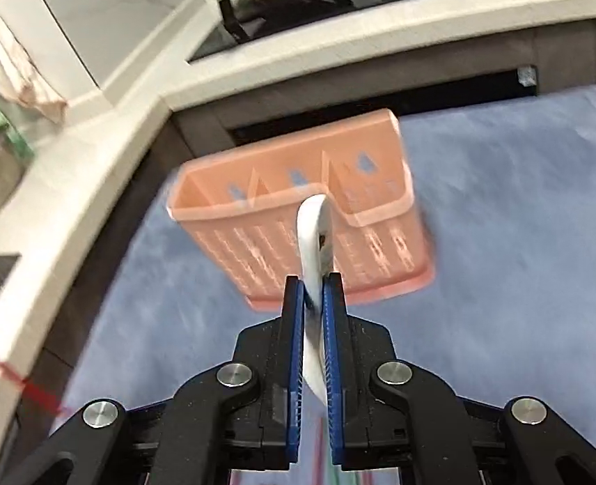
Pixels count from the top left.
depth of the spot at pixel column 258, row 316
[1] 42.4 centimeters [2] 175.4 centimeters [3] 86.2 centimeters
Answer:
[1] 42.4 centimeters
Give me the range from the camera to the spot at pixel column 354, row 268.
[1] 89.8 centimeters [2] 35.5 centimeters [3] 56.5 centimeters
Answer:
[2] 35.5 centimeters
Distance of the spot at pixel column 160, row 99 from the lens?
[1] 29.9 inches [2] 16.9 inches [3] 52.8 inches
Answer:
[1] 29.9 inches
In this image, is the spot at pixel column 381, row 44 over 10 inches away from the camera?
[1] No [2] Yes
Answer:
[2] Yes
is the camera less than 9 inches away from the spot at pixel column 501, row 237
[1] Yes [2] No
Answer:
[2] No
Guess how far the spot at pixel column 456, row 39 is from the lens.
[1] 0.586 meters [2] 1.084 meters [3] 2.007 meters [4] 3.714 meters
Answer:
[1] 0.586 meters
